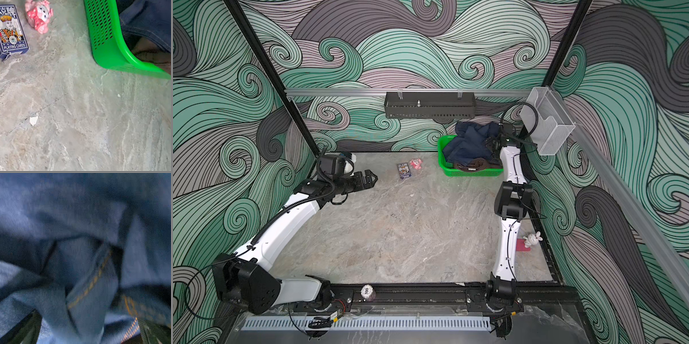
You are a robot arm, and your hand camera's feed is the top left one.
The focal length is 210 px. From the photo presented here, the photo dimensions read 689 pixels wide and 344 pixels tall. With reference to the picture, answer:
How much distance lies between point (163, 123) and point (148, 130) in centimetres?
6.9

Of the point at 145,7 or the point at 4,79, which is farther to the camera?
the point at 145,7

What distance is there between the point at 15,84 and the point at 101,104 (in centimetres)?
21.2

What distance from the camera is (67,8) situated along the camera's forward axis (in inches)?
20.35

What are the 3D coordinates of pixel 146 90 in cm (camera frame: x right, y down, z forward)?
(14.3, 1.3, 64.1)

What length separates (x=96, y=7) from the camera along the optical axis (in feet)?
1.70

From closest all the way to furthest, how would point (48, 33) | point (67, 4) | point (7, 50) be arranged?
point (7, 50) < point (48, 33) < point (67, 4)

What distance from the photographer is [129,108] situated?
569 mm

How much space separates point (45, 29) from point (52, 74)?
0.09 meters

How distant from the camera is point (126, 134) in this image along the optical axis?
53.4 centimetres

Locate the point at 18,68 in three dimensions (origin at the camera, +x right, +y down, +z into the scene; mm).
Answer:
(-122, -30, 375)

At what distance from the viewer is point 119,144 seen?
511 mm

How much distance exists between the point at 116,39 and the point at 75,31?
0.11 m

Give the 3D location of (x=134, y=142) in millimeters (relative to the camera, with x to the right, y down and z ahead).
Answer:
(99, 122, 545)

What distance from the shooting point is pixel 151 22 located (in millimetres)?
516

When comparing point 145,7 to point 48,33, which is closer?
point 48,33

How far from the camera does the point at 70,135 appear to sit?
42.0 centimetres

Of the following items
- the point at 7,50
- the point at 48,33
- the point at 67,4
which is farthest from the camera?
the point at 67,4

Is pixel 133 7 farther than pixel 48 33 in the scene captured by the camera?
Yes

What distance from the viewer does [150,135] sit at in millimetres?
594

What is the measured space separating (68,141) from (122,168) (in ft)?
0.47

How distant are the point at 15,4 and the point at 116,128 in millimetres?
333

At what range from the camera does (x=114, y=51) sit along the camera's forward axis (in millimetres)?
476
